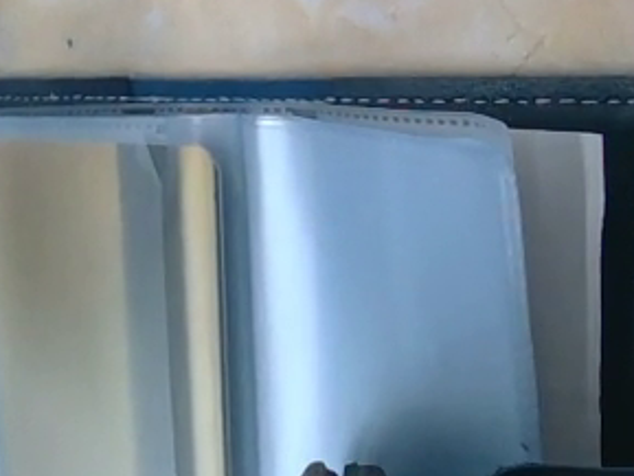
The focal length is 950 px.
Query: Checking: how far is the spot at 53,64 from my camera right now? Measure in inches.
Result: 7.3 inches
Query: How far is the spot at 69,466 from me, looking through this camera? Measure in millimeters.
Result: 187 millimeters
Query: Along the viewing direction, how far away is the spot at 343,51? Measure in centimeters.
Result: 14.7 centimeters
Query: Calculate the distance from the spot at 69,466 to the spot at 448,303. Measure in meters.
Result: 0.095 meters
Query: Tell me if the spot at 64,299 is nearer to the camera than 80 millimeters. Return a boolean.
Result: false
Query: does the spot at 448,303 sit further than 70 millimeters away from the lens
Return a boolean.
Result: true
